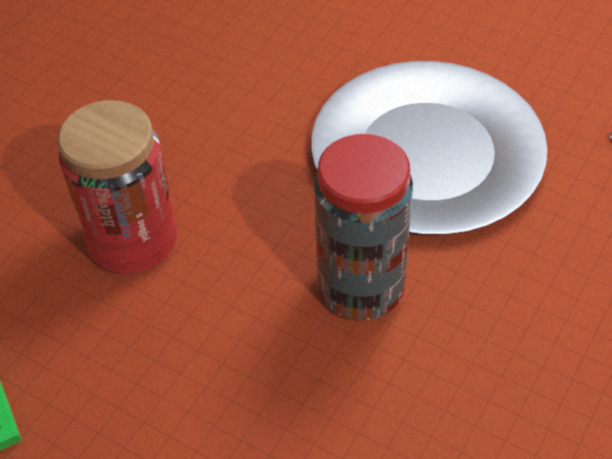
### between the jar at pixel (362, 225) and the plate at pixel (445, 139) which is further from camera
The plate, by depth.

### between point (85, 57) and point (470, 332) which is further from camera
Point (85, 57), by depth.

### between point (453, 75) and point (335, 176) which is further from camera
Point (453, 75), by depth.

### between point (289, 350) and point (280, 45) which is further from camera
Point (280, 45), by depth.

### Guess how far point (423, 106) is from the lens. (in centimeters)
About 93.6 cm from the camera.

### Quick check: how far is the jar at pixel (362, 225) from the plate at pixel (445, 139) in centimeters?
It comes to 24.1 cm.

### Please determine how far apart point (335, 176) and point (280, 45) are. (in centimeters)
Estimated: 33.8 cm.

